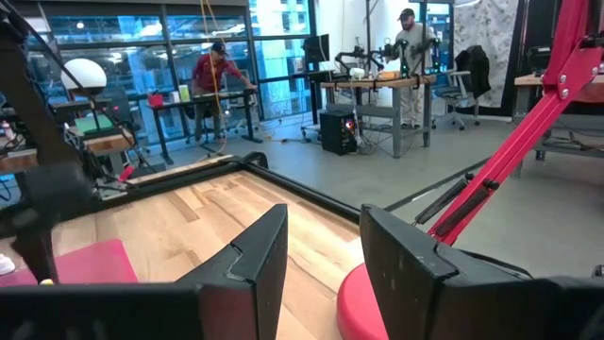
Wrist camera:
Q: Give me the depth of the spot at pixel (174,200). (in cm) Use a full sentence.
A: From the viewpoint of this photo, the spot at pixel (174,200) is 69.1 centimetres away.
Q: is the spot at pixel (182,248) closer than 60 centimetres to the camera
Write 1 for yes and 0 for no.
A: 1
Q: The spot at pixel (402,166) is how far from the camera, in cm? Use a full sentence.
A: The spot at pixel (402,166) appears at a camera distance of 294.7 centimetres.
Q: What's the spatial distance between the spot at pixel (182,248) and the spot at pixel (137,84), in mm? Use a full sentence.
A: distance from the spot at pixel (182,248) to the spot at pixel (137,84) is roughly 4315 millimetres
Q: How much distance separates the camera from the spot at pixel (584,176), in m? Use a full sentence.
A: Seen from the camera, the spot at pixel (584,176) lies at a depth of 2.392 metres.
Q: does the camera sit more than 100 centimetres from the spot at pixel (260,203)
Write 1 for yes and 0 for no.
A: 0
